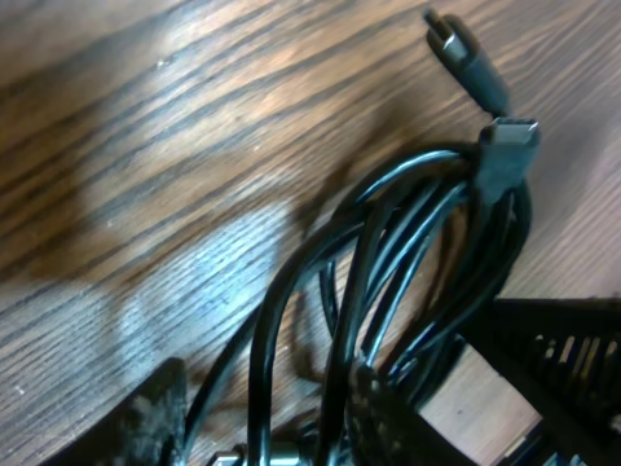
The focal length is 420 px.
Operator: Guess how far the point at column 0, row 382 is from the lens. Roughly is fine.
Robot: 10 cm
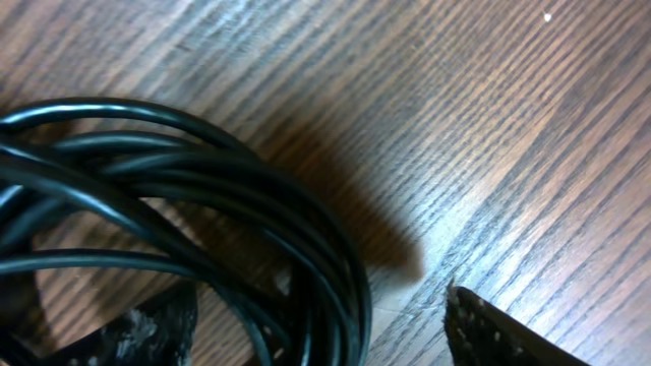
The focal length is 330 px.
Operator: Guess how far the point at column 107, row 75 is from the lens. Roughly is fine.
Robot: 8 cm
